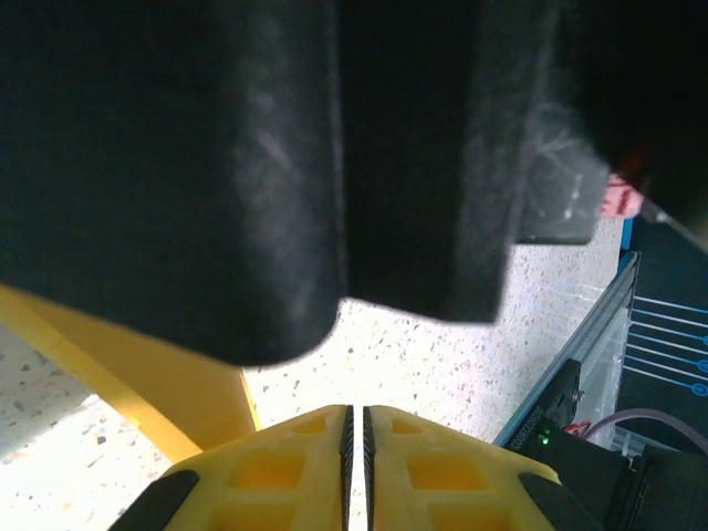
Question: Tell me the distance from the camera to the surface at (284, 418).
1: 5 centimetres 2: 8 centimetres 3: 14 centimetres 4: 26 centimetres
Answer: 3: 14 centimetres

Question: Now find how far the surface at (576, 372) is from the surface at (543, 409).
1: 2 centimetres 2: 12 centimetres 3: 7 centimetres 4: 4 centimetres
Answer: 3: 7 centimetres

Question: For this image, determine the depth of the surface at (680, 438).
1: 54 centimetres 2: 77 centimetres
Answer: 1: 54 centimetres

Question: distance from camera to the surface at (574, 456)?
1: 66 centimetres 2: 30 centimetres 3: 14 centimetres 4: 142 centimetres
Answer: 2: 30 centimetres

